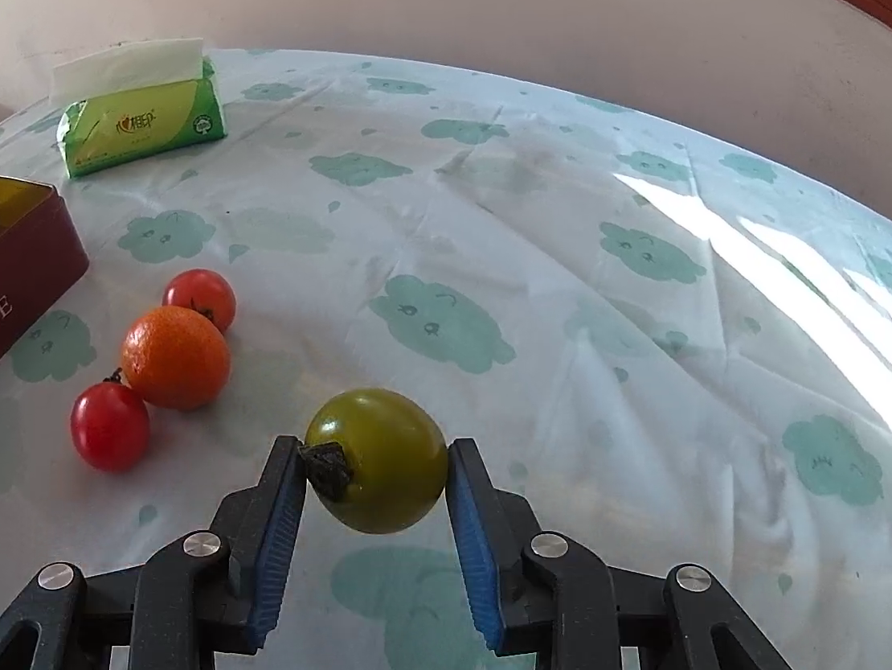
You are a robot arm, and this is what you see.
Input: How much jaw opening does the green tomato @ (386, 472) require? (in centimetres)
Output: around 3.6 cm
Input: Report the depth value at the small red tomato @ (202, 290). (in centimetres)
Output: around 19.0 cm
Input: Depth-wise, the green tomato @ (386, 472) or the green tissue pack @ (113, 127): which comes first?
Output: the green tomato
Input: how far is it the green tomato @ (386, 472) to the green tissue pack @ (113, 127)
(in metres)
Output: around 0.342 m
